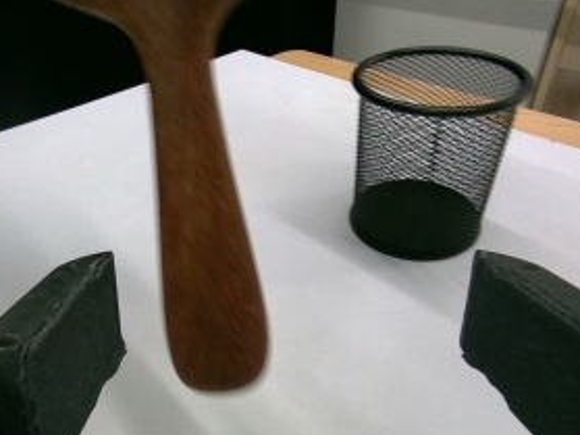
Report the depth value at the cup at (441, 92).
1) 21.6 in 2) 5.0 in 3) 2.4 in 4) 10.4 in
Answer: 4
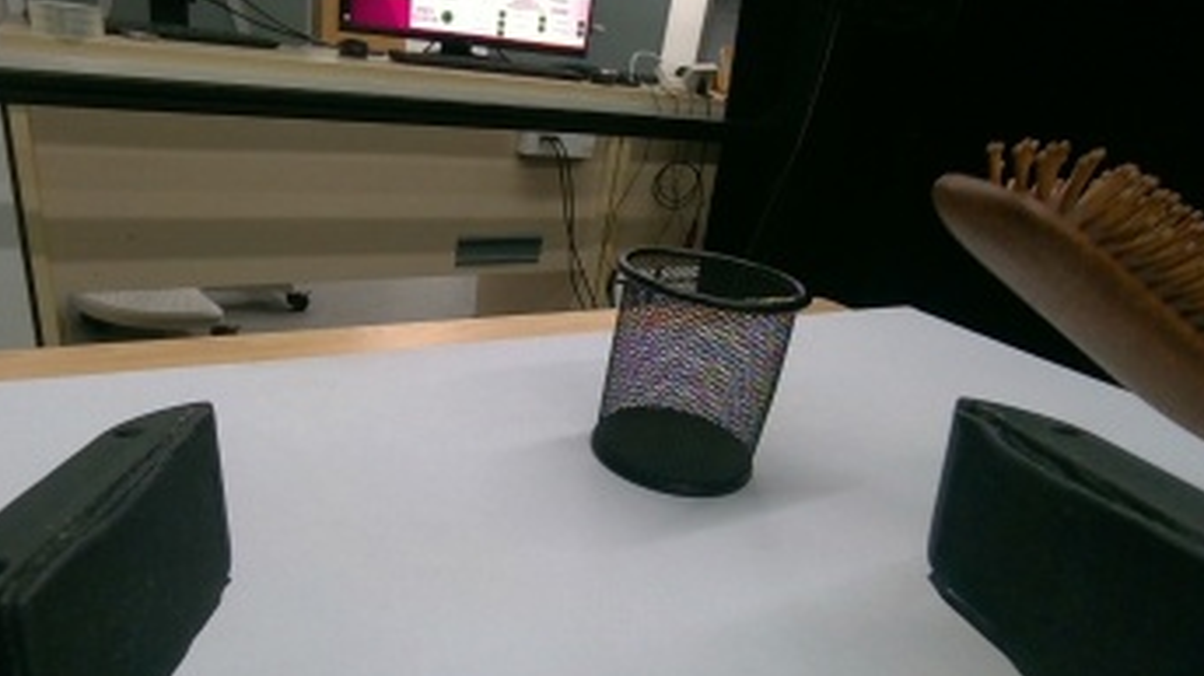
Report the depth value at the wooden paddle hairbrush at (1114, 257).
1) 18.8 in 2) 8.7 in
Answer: 2
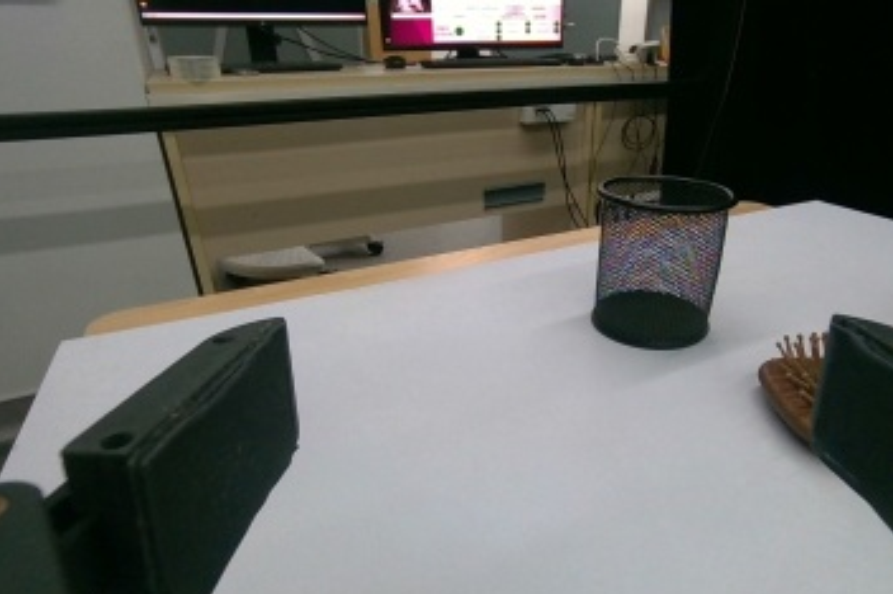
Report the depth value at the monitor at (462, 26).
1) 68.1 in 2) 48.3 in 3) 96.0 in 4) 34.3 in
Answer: 1
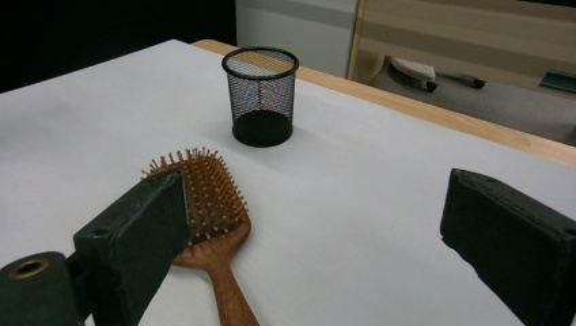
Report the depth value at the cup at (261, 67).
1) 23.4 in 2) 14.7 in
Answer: 2
